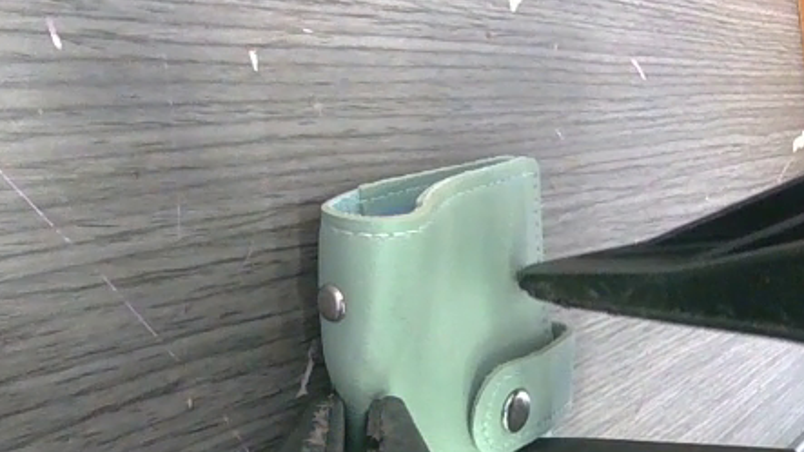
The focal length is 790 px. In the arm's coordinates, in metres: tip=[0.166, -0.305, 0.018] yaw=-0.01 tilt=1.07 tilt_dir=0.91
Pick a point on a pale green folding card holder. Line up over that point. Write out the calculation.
Pale green folding card holder: pixel (440, 338)
Spot straight below the gripper: (327, 414)
Gap right in the image ≈ 0.016 m
Gap up in the image ≈ 0.015 m
Image right, in the arm's axes = (cos(yaw), sin(yaw)) = (cos(-0.01), sin(-0.01)) = (1.000, -0.010)
Image up, in the arm's axes = (-sin(yaw), cos(yaw)) = (0.010, 1.000)
Move = gap right × image right + gap up × image up = 0.016 × (1.000, -0.010) + 0.015 × (0.010, 1.000) = (0.016, 0.015) m
Target = tip + move = (0.166, -0.305) + (0.016, 0.015) = (0.182, -0.290) m
Distance to move = √(0.016² + 0.015²) = 0.022 m
Lined up before moving (within 0.02 m)? 0.022 ≥ 0.02, so no
